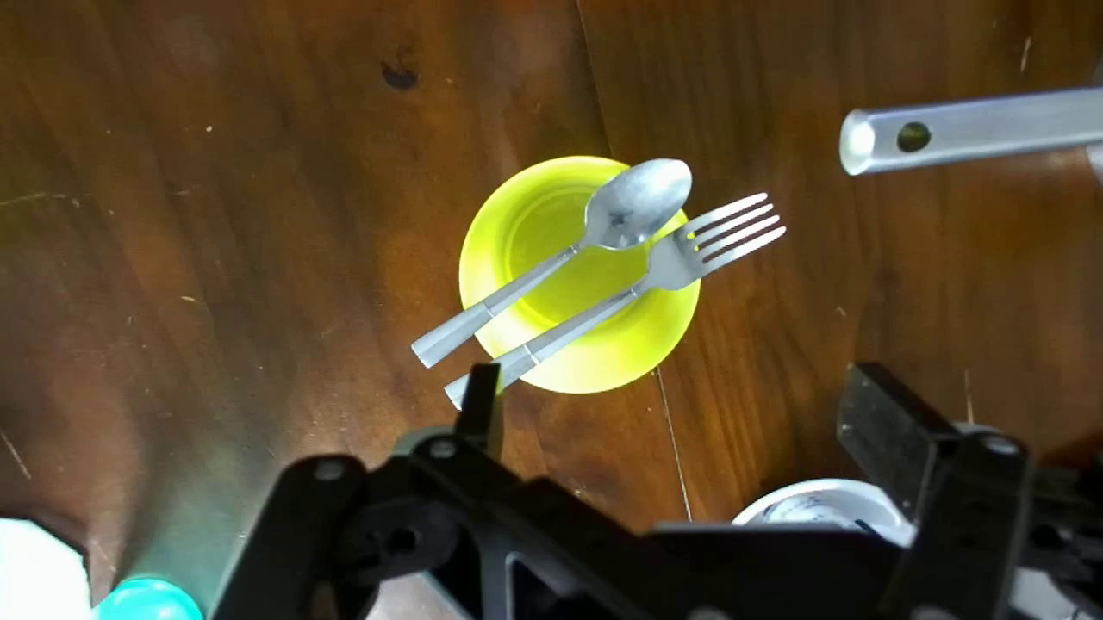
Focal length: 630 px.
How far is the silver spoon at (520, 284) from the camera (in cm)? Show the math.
True size ≈ 15.8 cm
Opposite edges: (417, 356), (689, 168)
Size in pixels = √((689 - 417)² + (356 - 168)²) = 331 px
Depth = focal length · true size / size in pixels = 630 · 15.8 / 331 = 30.1 cm
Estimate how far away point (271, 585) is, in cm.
8.3
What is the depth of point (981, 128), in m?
0.244
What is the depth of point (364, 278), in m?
0.365
